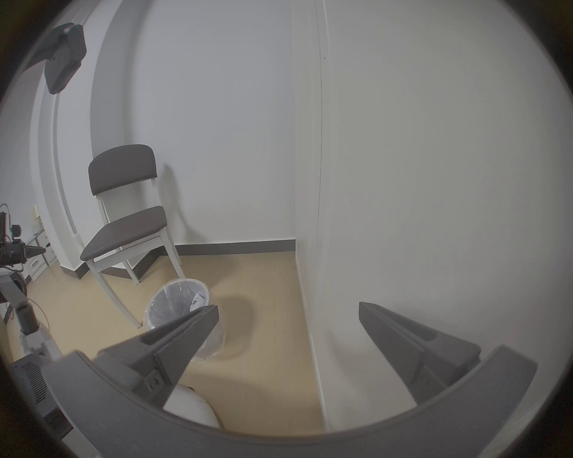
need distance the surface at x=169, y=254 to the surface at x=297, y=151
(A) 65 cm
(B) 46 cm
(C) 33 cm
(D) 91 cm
A
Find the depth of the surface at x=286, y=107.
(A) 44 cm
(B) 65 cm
B
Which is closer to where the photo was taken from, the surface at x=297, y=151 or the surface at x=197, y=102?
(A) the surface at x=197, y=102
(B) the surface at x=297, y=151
B
